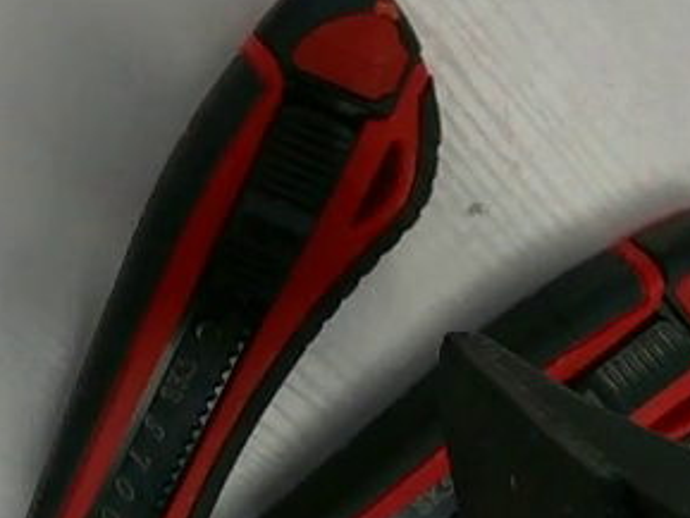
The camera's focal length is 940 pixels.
When you look at this picture and think about how far things are from the camera, which would you say is nearer, the spot at (208,204) or the spot at (667,48)?
Options: the spot at (208,204) | the spot at (667,48)
Answer:
the spot at (208,204)
When you look at this picture and think about how far things are from the camera, which would you say is nearer, the spot at (304,51) or the spot at (669,268)?
Options: the spot at (304,51) | the spot at (669,268)
Answer:
the spot at (304,51)
Tell me if the spot at (345,287) is nearer to the camera than 0.2 meters.
Options: No | Yes
Answer:
Yes
Depth of the spot at (134,46) from the viewer?
Options: 0.29 meters | 0.15 meters
Answer:
0.15 meters
For the log: distance between the spot at (667,48) and the spot at (134,46)?
Options: 0.15 meters | 0.09 meters
Answer:
0.09 meters
How far is the spot at (669,268) to the spot at (345,287)?
Options: 0.27 meters | 0.12 meters | 0.06 meters
Answer:
0.06 meters
how far is it the spot at (208,204) to the spot at (502,32)
Options: 0.01 meters | 0.03 meters | 0.06 meters | 0.02 meters
Answer:
0.06 meters
What is the depth value of the spot at (502,32)?
Options: 0.73 meters | 0.17 meters | 0.35 meters | 1.54 meters
Answer:
0.17 meters
